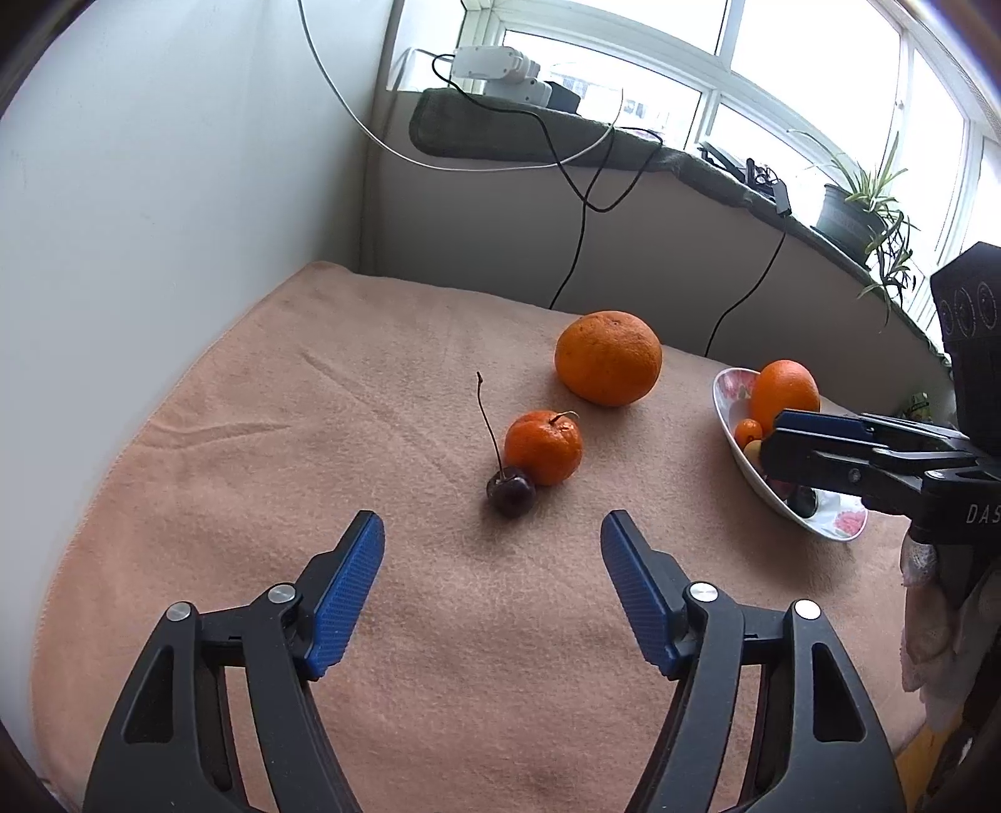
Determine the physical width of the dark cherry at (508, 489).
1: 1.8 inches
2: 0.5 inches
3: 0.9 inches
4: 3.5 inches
3
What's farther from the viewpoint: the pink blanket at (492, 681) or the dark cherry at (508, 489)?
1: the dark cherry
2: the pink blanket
1
